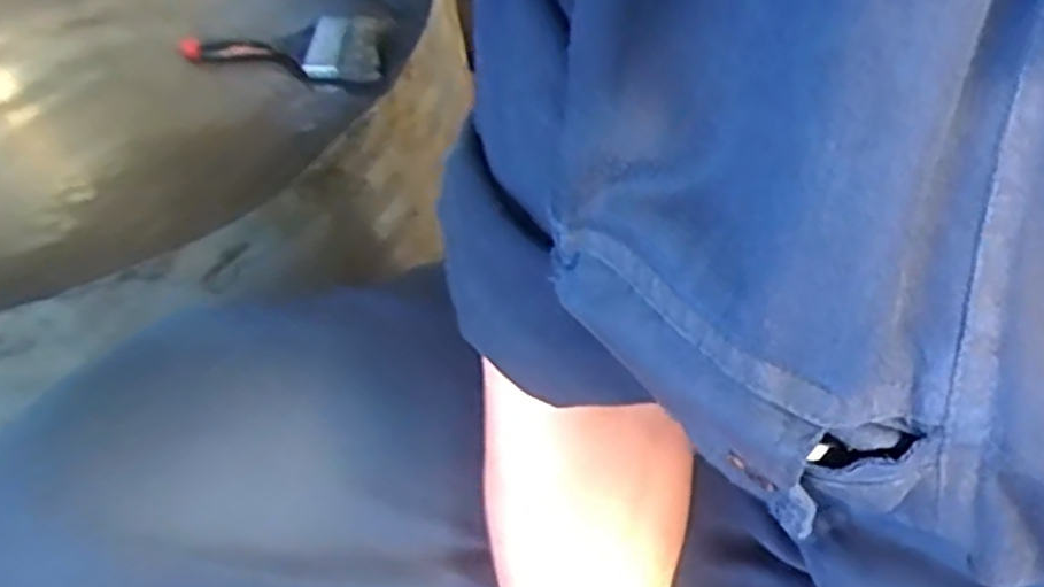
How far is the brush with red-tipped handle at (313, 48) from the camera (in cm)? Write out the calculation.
Edges: (179, 43), (384, 52)
Real span ~ 18.8 cm
Apparent span = sqrt((384 - 179)**2 + (52 - 43)**2) = 205 px
Focal length ~ 900 px
Depth = focal length * real span / apparent span = 900 * 18.8 / 205 = 82.5 cm
